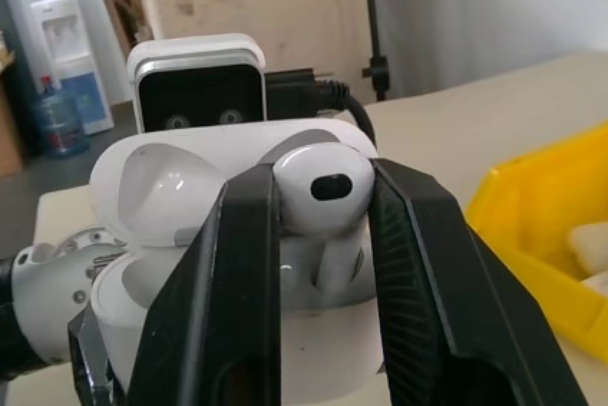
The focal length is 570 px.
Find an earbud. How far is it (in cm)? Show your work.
Position in the image: (321, 197)
Opposite edges: (318, 144), (345, 287)
Size in pixels = √((345 - 318)² + (287 - 144)²) = 146 px
Actual size ≈ 2.6 cm
Distance from the camera = focal length · actual size / size in pixels = 570 · 2.6 / 146 = 10.2 cm
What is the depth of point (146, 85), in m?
0.175
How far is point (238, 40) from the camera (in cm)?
18.7
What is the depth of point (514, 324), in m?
0.062
